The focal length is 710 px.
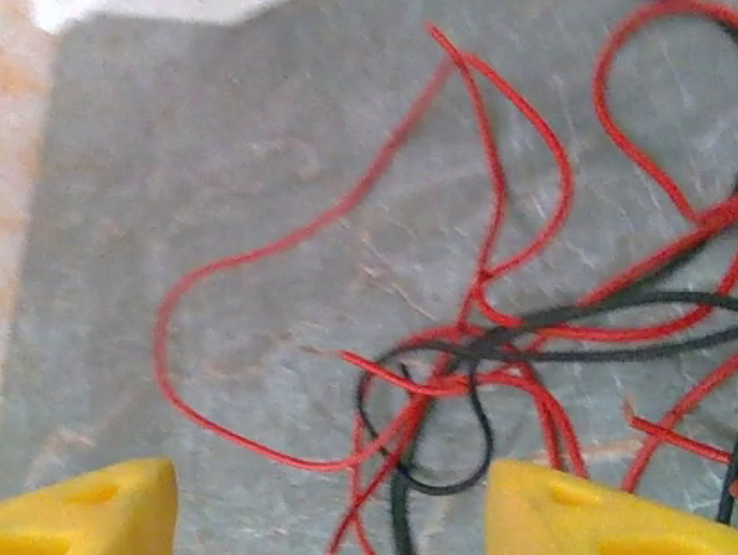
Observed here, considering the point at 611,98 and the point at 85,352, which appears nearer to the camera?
the point at 611,98

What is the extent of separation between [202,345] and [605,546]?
33.6 cm

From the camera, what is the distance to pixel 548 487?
8.4cm

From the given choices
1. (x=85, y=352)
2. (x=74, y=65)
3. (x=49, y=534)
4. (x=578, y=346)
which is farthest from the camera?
(x=74, y=65)

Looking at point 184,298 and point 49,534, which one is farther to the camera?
point 184,298

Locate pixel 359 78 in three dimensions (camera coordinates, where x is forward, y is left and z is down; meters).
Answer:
(0.322, 0.005, -0.093)

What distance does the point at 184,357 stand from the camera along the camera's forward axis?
0.399m

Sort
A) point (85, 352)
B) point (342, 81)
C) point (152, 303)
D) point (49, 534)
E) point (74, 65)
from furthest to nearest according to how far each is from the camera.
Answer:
point (74, 65)
point (85, 352)
point (152, 303)
point (342, 81)
point (49, 534)

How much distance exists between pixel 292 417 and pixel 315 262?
7.2cm

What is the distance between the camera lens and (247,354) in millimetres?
357

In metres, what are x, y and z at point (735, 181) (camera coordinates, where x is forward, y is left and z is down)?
(0.203, -0.104, -0.028)

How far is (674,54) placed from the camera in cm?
21.9

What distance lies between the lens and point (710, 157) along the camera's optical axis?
0.209m

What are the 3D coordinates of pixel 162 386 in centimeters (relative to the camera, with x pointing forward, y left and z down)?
(41.2, 12.1, 6.4)

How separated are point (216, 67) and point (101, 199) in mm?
158

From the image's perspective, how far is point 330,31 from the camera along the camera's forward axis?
0.342m

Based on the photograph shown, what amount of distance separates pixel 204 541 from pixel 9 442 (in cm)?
29.9

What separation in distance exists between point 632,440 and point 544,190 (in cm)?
8.6

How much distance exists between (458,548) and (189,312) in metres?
0.212

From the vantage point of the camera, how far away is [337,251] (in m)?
0.319

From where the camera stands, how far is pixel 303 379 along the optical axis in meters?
0.325

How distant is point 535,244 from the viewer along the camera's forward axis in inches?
9.60

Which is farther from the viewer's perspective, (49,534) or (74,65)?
(74,65)
